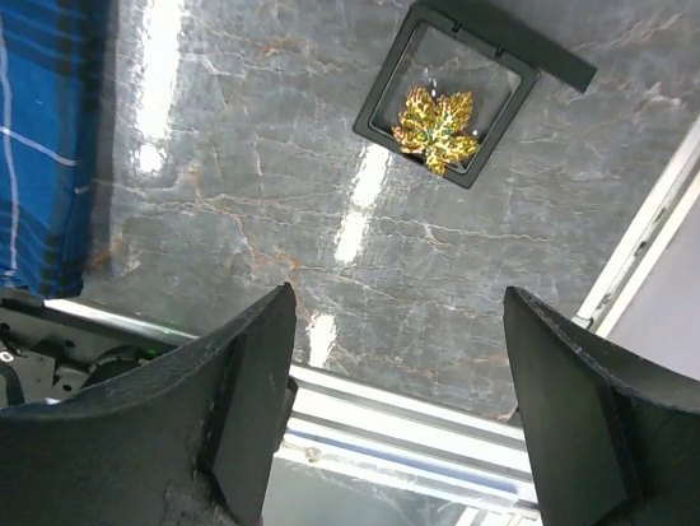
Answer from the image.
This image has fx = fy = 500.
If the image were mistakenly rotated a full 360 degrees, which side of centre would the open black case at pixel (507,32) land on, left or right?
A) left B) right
B

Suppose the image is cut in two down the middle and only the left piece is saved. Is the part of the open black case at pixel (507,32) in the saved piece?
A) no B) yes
A

